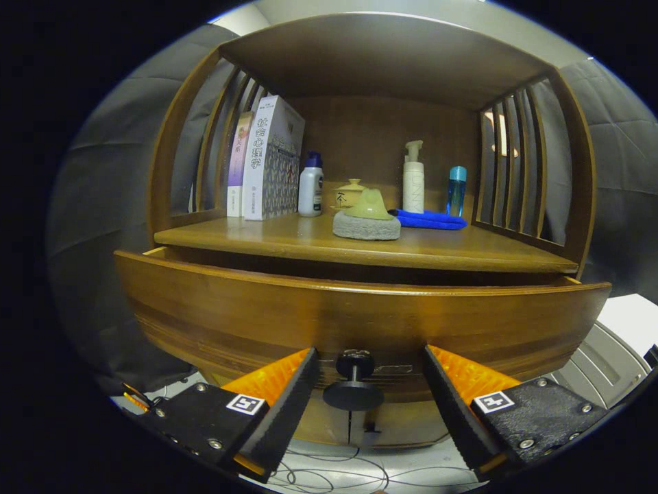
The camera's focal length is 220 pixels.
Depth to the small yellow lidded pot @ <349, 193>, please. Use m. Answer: 0.395 meters
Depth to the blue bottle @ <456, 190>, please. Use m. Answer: 0.379 meters
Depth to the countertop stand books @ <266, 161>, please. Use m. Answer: 0.325 meters
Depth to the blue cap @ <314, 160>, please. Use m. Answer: 0.387 meters
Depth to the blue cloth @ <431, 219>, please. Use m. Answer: 0.348 meters
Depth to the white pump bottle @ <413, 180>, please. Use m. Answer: 0.402 meters
